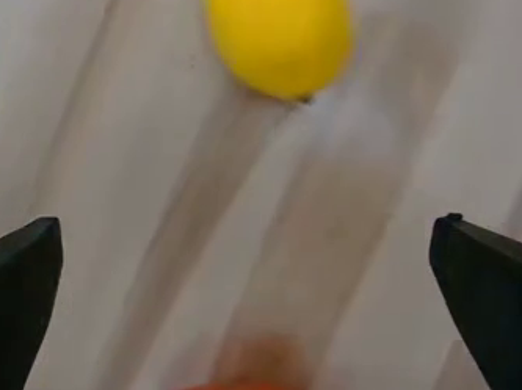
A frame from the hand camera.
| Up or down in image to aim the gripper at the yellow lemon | up |
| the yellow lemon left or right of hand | right |
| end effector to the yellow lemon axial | 8 cm |
